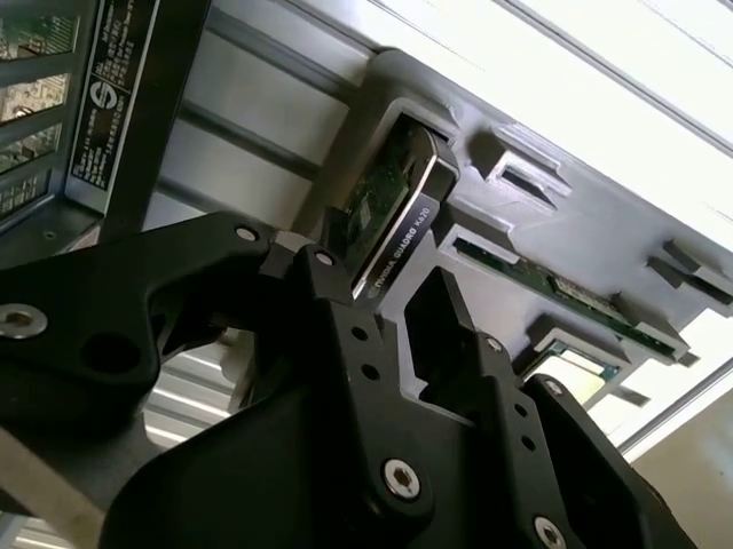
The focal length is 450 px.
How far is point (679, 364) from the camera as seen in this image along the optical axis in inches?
10.74

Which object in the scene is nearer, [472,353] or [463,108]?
[472,353]

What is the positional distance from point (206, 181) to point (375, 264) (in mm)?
111

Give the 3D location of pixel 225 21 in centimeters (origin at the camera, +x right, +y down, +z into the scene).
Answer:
(-5.6, -10.1, 18.0)

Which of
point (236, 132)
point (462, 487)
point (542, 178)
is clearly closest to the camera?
point (462, 487)

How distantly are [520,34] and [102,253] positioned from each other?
0.579 feet

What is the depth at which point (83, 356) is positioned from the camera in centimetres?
6.2

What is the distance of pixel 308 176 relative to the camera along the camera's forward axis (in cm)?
21.3

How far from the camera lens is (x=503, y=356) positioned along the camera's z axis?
0.119 metres

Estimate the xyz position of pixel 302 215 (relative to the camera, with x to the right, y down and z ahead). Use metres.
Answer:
(-0.030, -0.028, 0.220)

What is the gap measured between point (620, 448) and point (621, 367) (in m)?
0.102

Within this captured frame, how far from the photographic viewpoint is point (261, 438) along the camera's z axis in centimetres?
6.6

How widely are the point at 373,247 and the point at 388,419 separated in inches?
3.16

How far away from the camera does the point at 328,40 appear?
0.602ft

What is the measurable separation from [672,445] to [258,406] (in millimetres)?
2052

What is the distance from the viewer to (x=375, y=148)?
0.538 feet

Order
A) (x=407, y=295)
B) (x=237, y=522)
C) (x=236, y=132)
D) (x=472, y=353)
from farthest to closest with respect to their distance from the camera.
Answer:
(x=407, y=295) > (x=236, y=132) > (x=472, y=353) > (x=237, y=522)

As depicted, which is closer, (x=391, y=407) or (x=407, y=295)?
(x=391, y=407)

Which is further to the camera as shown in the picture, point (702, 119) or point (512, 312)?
point (512, 312)

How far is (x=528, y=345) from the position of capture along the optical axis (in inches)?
10.09

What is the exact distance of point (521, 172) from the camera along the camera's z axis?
0.600 ft

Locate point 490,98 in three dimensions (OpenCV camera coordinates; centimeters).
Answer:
(5.4, -7.5, 19.3)

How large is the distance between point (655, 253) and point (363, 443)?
0.221 m
